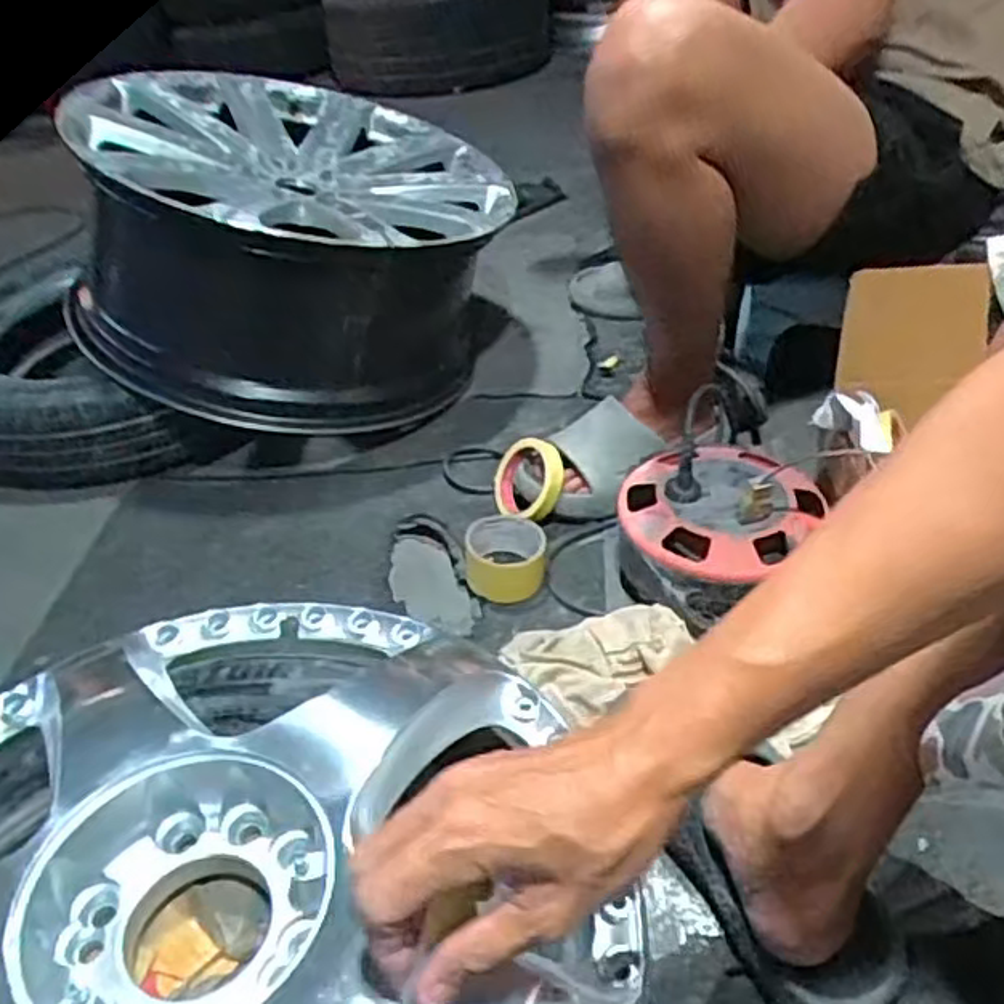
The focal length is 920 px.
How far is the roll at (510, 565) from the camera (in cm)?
97.3
